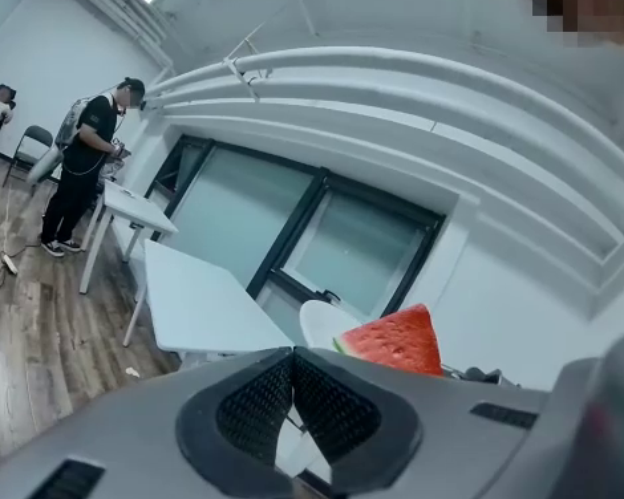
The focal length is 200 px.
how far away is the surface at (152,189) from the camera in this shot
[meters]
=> around 2.410 m
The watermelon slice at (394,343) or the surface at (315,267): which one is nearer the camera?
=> the watermelon slice at (394,343)
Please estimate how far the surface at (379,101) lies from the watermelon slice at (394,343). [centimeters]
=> around 114.3 cm
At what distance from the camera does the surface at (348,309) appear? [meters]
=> around 1.266 m
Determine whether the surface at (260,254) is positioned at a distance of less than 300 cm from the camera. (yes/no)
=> yes
